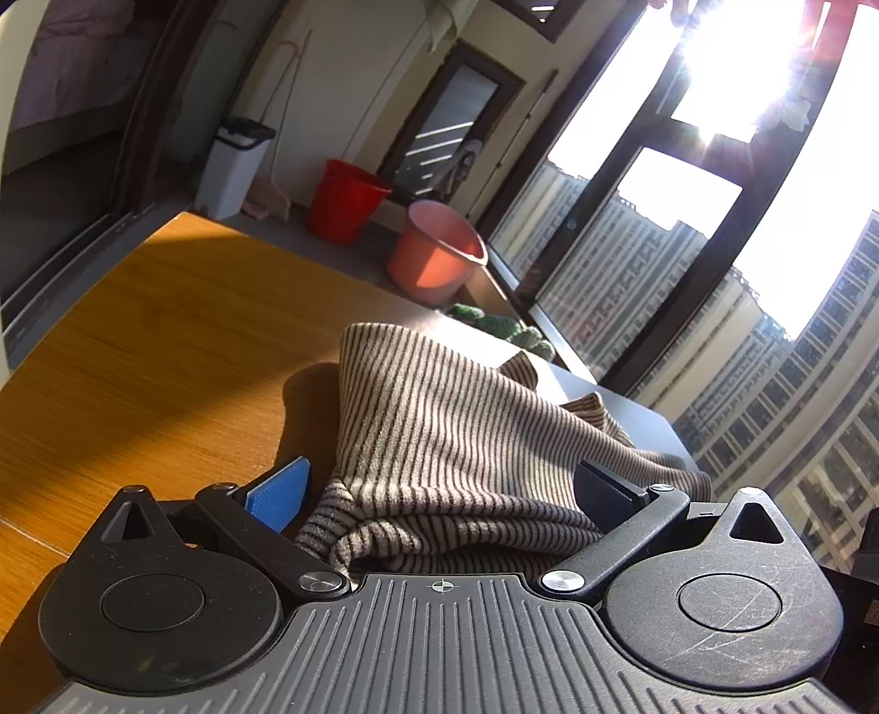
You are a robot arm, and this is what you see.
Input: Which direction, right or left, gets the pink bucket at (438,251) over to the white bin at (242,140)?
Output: Left
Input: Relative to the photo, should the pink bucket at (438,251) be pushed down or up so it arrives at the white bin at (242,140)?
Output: Up
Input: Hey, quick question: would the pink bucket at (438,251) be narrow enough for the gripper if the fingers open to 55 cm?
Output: Yes
